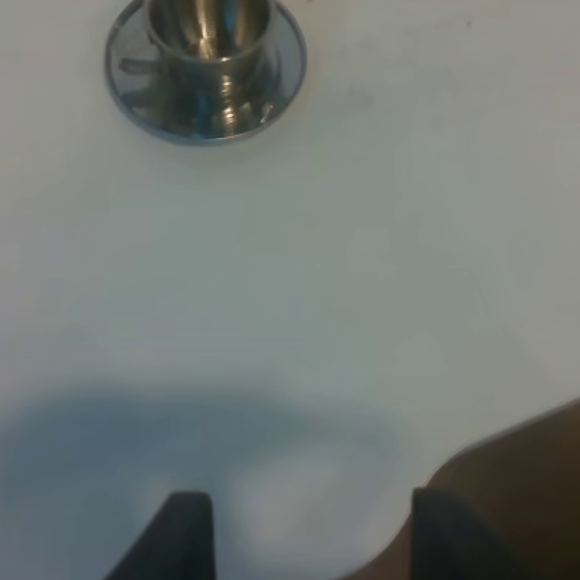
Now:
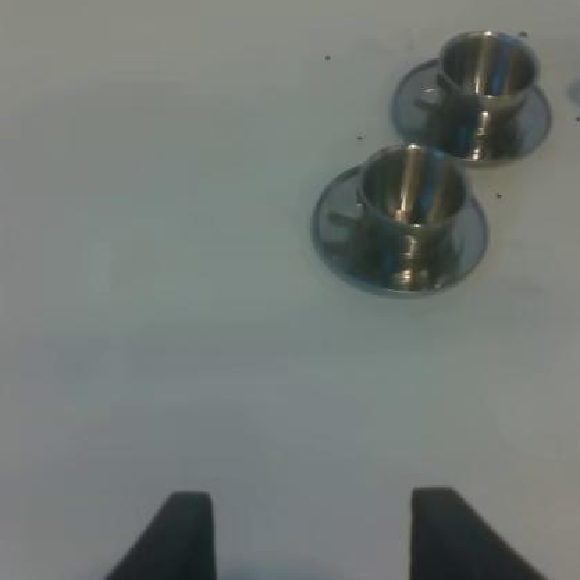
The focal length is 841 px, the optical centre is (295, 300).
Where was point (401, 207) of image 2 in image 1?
[203, 35]
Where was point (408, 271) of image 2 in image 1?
[228, 110]
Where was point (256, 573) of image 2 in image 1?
[134, 485]
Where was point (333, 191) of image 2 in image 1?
[119, 32]
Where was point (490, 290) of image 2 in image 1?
[322, 109]
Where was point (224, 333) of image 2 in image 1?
[36, 229]
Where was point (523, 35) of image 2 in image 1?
out of view
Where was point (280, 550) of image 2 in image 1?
[154, 453]
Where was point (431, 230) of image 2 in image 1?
[243, 57]
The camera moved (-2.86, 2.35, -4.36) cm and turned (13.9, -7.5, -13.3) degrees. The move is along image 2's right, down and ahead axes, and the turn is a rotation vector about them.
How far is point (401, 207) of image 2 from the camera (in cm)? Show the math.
Match in image 1: (203, 35)
Lens distortion: small
Corrected for the turn = (203, 35) rotated by (-13.9, 7.5, 13.3) degrees = (352, 245)
Disparity in x = 352 - 401 = -49 px
Pixels from centre = 352 - 295 = 57 px
Depth = (focal length · move right - pixels from centre · move ahead) / disparity = (841 · (-2.86) - 57 · (-4.36)) / (-49) = (-2405.26 - (-248.52)) / (-49) = -2156.74 / (-49) = 44.0 cm
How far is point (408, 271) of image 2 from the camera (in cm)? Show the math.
Match in image 1: (228, 110)
Lens distortion: small
Corrected for the turn = (228, 110) rotated by (-13.9, 7.5, 13.3) degrees = (359, 318)
Disparity in x = 359 - 408 = -49 px
Pixels from centre = 359 - 295 = 64 px
Depth = (focal length · move right - pixels from centre · move ahead) / disparity = (841 · (-2.86) - 64 · (-4.36)) / (-49) = (-2405.26 - (-279.04)) / (-49) = -2126.22 / (-49) = 43.4 cm
